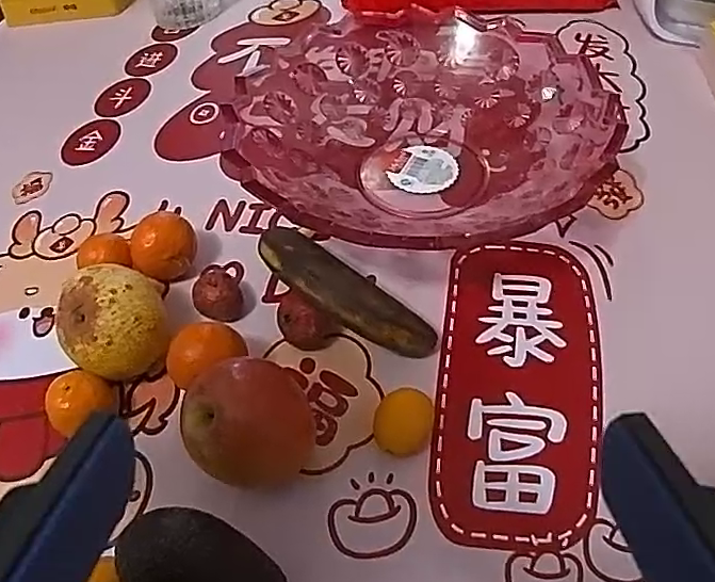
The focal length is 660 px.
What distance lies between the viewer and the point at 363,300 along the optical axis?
353 mm

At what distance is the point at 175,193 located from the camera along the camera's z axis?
0.482 m

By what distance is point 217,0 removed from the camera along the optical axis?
651 millimetres

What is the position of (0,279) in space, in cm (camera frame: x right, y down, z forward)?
(-26.6, -0.4, 43.6)

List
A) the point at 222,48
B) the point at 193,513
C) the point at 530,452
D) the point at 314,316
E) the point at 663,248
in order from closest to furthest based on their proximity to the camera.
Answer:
the point at 193,513, the point at 530,452, the point at 314,316, the point at 663,248, the point at 222,48

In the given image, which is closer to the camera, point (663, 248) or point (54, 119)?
point (663, 248)

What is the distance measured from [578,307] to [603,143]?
109 millimetres

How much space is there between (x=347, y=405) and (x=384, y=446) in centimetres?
3.9

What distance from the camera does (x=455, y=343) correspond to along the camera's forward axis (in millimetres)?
383

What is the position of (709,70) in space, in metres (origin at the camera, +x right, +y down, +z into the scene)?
(0.337, -0.205, 0.532)

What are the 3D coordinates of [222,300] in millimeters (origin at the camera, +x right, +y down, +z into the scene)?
(-82, 6, 388)

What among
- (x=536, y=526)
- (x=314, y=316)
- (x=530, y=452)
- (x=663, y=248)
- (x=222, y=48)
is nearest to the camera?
(x=536, y=526)

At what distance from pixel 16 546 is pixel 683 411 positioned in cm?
35.5

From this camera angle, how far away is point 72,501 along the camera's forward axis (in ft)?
0.302

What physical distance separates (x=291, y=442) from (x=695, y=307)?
0.269m

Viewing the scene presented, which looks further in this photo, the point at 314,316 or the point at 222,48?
the point at 222,48

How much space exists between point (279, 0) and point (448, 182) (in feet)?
1.172

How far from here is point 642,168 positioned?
0.470 meters

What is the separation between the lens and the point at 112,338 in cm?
34.2

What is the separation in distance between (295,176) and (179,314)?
12.1 centimetres

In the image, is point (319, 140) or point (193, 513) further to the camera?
point (319, 140)

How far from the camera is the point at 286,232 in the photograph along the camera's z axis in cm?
38.4

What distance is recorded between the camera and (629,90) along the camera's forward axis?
0.536 meters
